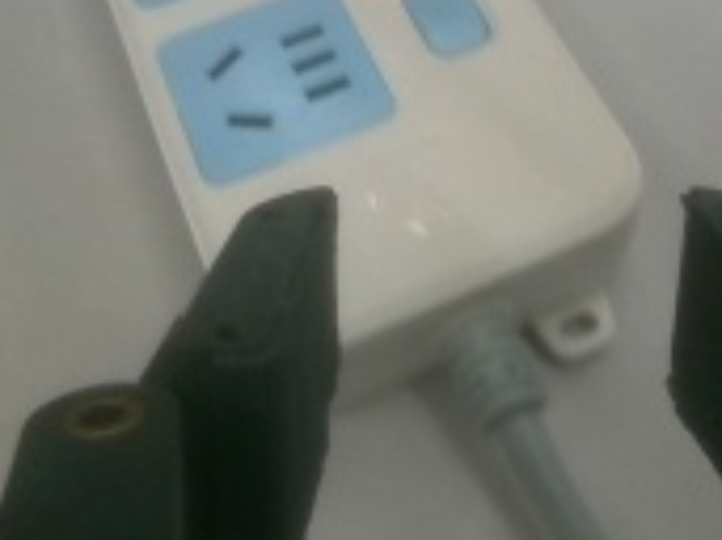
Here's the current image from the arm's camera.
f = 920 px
Find the distance between pixel (639, 445) and the camera. Give it in centimeters. Round it.
~15 cm.
Determine the additional camera distance of pixel (196, 272) over pixel (382, 187). Give it in centimeters. Round it.
~3 cm.
Report the depth value at pixel (445, 166). Give it in centimeters. Round it.
~15 cm.
How far off is pixel (445, 339) from whoever took this picture? Give it in centimeters. Round it.
~15 cm.
